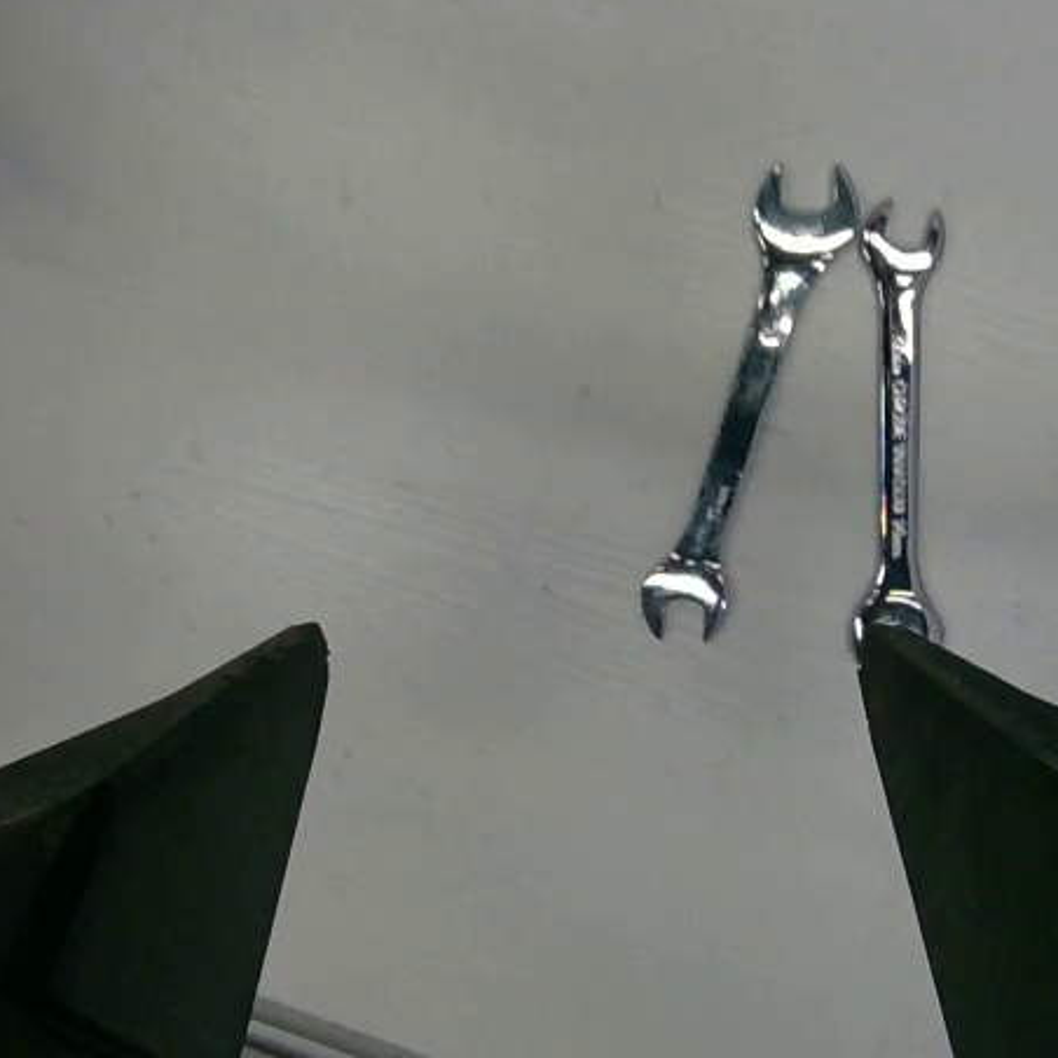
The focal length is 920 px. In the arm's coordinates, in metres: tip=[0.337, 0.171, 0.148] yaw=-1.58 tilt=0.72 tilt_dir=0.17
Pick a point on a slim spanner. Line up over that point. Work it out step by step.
Slim spanner: pixel (801, 244)
Where the gripper would land: (669, 507)
Offset right in the image ~ 0.041 m
Offset up in the image ~ 0.083 m
Image right, in the arm's axes = (cos(yaw), sin(yaw)) = (cos(-1.58), sin(-1.58)) = (-0.009, -1.000)
Image up, in the arm's axes = (-sin(yaw), cos(yaw)) = (1.000, -0.009)
Move = offset right * image right + offset up * image up = 0.041 * (-0.009, -1.000) + 0.083 * (1.000, -0.009) = (0.083, -0.042) m
Goal = tip + move = (0.337, 0.171) + (0.083, -0.042) = (0.420, 0.129) m
Length of the move = sqrt(0.083**2 + (-0.042)**2) = 0.093 m
Lined up to begin with (within 0.02 m)? 0.093 >= 0.02, so no
